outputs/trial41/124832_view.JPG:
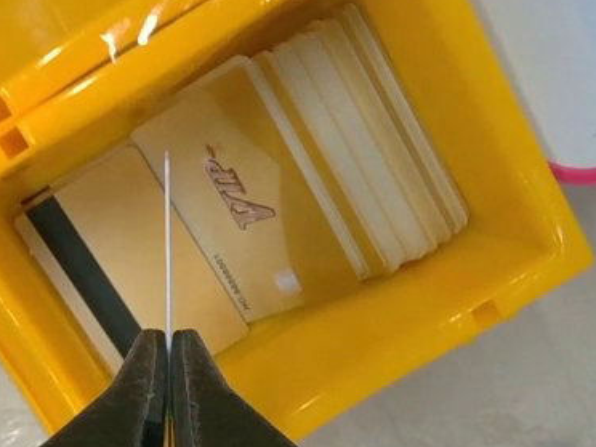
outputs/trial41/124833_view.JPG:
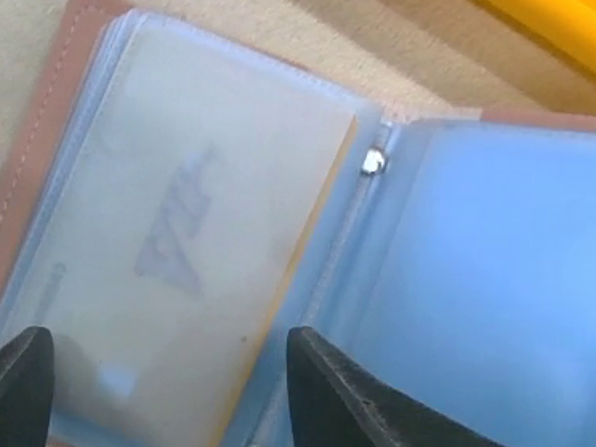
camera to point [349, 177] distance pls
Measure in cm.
15.7 centimetres
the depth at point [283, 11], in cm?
16.9 centimetres
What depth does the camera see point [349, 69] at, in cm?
17.0 centimetres
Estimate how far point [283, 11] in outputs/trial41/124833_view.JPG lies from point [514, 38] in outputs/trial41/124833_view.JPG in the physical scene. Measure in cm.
5.4 centimetres
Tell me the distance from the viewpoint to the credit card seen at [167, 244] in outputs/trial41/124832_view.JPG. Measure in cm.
25.7 centimetres
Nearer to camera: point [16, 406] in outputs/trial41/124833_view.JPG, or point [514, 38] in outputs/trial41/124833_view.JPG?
point [16, 406] in outputs/trial41/124833_view.JPG
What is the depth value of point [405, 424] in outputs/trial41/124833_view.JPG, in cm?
9.3 centimetres
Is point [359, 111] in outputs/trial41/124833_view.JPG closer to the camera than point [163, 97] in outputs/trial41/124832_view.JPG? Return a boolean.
true
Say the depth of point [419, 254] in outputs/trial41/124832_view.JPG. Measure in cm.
26.5 centimetres
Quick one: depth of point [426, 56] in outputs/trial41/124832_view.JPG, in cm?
22.7 centimetres
